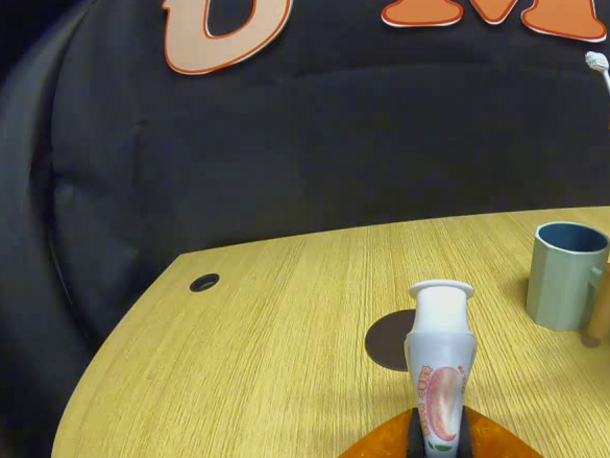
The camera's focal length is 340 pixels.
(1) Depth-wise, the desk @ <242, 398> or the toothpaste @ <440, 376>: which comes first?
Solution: toothpaste
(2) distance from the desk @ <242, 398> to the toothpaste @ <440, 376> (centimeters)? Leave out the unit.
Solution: 27.1
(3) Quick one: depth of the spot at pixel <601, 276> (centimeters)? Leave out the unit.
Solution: 21.1
